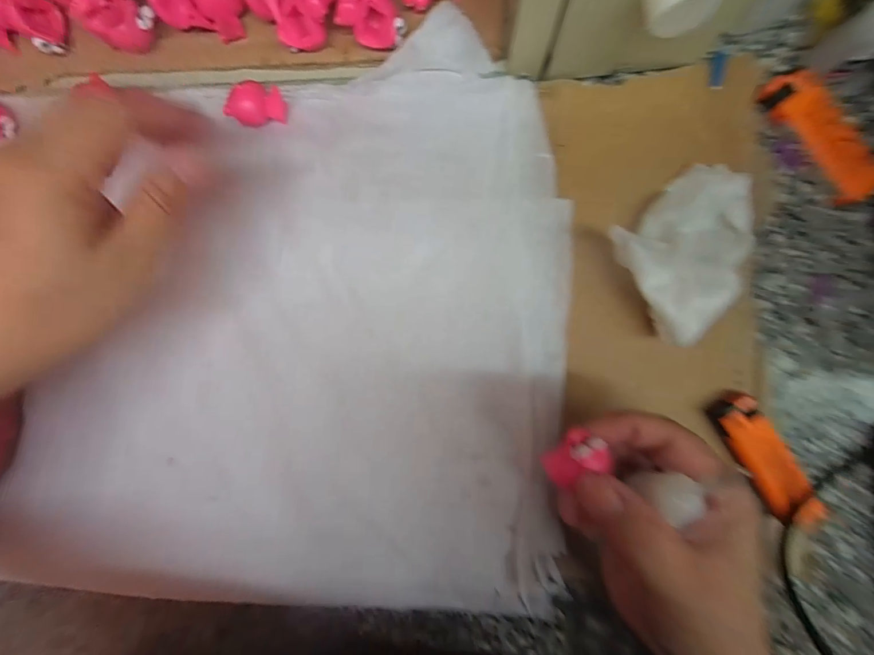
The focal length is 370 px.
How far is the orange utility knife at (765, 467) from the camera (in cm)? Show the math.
Edges: (722, 393), (810, 526)
Real span across the view ≈ 9.5 cm
Span in the image = √((810 - 722)² + (526 - 393)²) = 159 px
Depth = focal length · real span / span in the image = 370 · 9.5 / 159 = 22.1 cm
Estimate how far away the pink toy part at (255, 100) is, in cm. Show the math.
Edges: (223, 107), (288, 107)
Real span across the view ≈ 3.9 cm
Span in the image = 288 - 223 = 65 px
Depth = focal length · real span / span in the image = 370 · 3.9 / 65 = 22.2 cm
